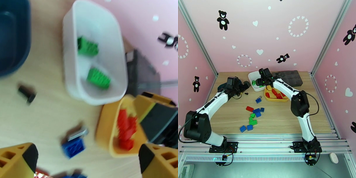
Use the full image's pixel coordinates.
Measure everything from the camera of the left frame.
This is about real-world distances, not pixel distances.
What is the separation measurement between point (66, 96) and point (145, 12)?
362mm

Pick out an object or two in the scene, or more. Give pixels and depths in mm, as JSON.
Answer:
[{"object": "silver screw", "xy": [77, 134], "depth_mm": 259}]

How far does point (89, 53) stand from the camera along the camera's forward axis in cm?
29.4

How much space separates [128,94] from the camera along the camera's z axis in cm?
39.0

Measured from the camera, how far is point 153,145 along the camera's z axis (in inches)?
3.20

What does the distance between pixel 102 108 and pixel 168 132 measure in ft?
0.693

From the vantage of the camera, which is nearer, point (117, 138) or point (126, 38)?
point (117, 138)

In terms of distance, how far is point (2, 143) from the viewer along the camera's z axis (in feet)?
0.533

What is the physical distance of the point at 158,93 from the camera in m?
0.539

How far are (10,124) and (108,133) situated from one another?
8.30 inches

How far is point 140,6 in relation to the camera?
297mm

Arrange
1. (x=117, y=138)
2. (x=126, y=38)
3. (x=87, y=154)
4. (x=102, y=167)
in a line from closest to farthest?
(x=87, y=154) → (x=102, y=167) → (x=117, y=138) → (x=126, y=38)

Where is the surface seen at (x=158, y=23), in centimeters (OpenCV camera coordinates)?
(25.1, -23.6, 33.9)

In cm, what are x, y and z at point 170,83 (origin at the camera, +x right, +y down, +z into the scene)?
(56.2, -4.2, 70.7)

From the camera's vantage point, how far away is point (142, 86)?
0.398 m

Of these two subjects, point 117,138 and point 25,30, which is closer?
point 25,30

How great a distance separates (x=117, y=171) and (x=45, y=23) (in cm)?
53.0

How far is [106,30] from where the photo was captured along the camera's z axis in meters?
0.340
